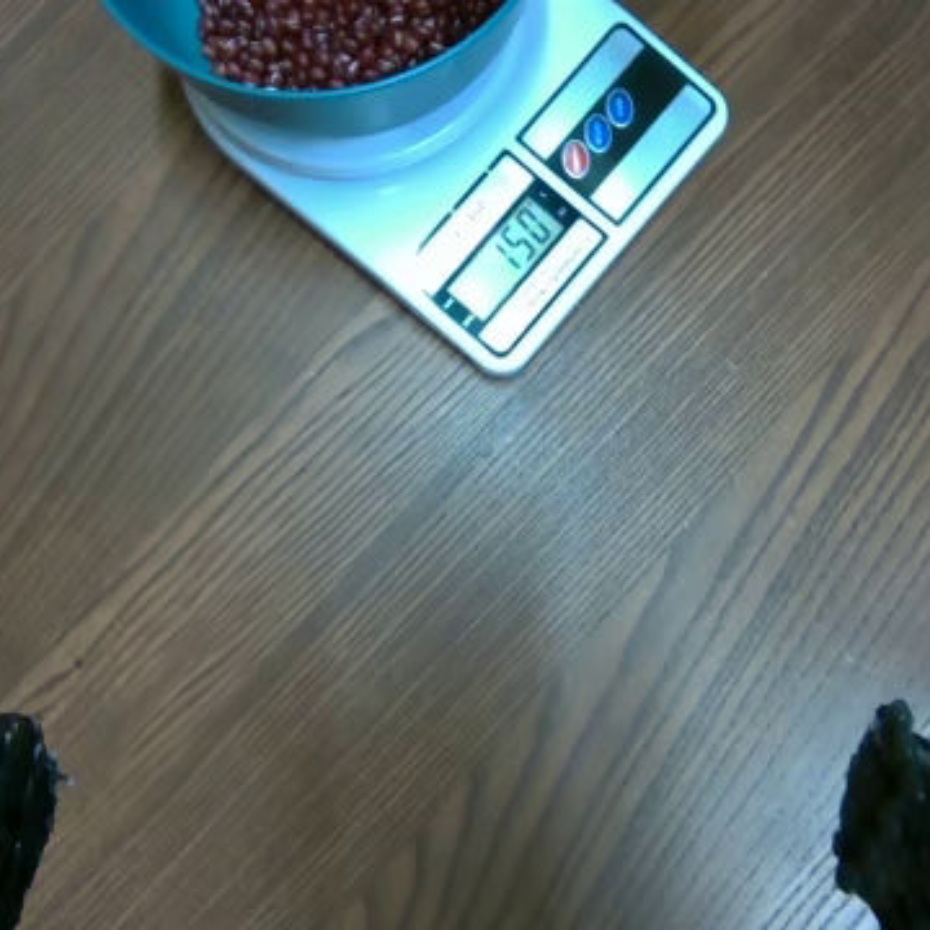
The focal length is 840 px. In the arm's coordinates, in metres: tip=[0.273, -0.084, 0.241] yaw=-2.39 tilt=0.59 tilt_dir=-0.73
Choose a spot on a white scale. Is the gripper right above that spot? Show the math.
White scale: pixel (574, 192)
Going straight down, the gripper lands at: (492, 630)
Gap right in the picture: about 0.034 m
Gap up in the picture: about 0.178 m
Picture right, in the arm's axes = (cos(yaw), sin(yaw)) = (cos(-2.39), sin(-2.39)) = (-0.731, -0.683)
Picture up, in the arm's axes = (-sin(yaw), cos(yaw)) = (0.683, -0.731)
Move = gap right * picture right + gap up * picture up = 0.034 * (-0.731, -0.683) + 0.178 * (0.683, -0.731) = (0.097, -0.153) m
Target = tip + move = (0.273, -0.084) + (0.097, -0.153) = (0.370, -0.237) m
Distance to move = sqrt(0.097^2 + (-0.153)^2) = 0.181 m
Lined up (within 0.02 m)? 0.181 >= 0.02, so no
